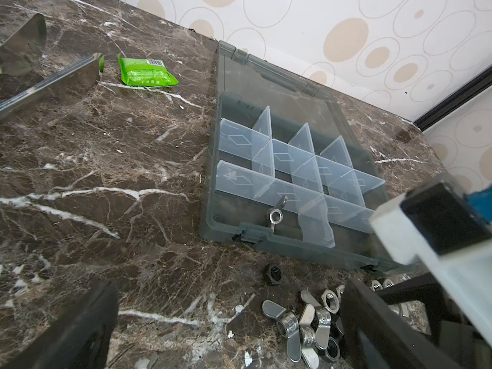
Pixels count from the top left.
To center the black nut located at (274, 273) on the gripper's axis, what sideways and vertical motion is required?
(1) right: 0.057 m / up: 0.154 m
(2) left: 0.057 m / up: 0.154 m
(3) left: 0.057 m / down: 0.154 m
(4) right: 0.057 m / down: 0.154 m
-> 4
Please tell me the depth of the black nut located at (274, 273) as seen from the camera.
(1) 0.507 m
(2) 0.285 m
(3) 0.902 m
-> 2
